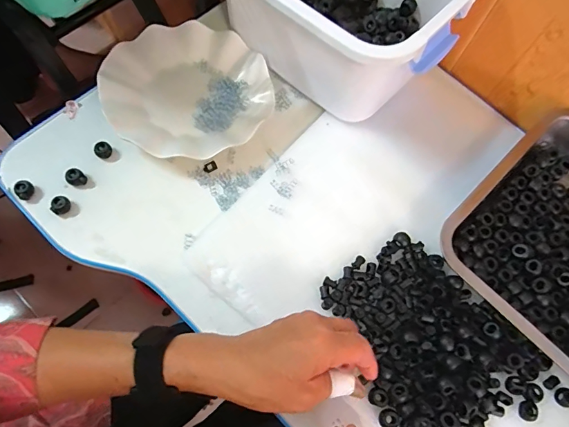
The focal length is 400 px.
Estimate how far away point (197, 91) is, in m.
0.443
